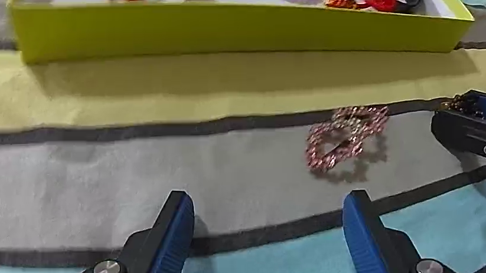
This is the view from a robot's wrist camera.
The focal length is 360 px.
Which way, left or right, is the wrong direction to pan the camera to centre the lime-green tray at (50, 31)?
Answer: right
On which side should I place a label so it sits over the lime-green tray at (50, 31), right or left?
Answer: left
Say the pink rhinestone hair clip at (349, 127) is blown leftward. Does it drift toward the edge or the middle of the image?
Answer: the middle
